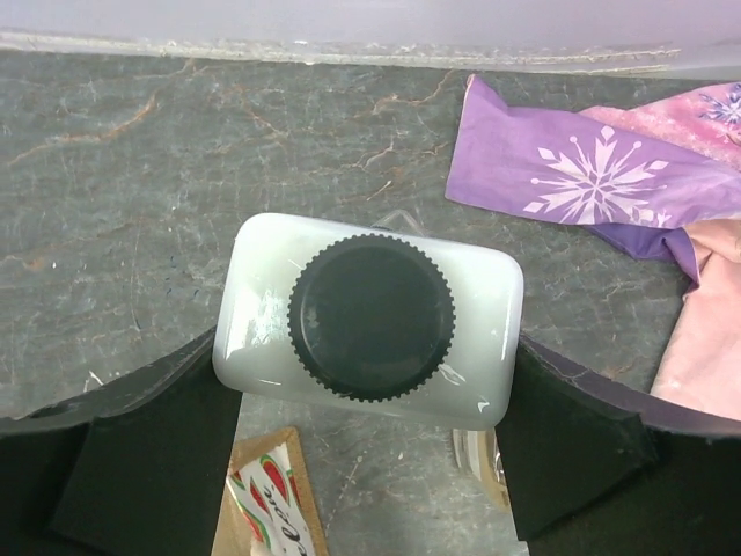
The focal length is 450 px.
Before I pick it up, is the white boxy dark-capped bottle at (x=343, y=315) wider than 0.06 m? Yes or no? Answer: No.
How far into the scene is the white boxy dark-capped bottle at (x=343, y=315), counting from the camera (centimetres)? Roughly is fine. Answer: 10 cm.
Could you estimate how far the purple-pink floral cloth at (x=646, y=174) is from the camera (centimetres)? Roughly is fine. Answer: 42 cm.
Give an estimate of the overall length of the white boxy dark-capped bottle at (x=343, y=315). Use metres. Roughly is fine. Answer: 0.07 m.
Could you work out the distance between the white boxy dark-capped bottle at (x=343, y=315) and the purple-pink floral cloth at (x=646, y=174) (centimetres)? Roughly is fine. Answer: 43 cm.
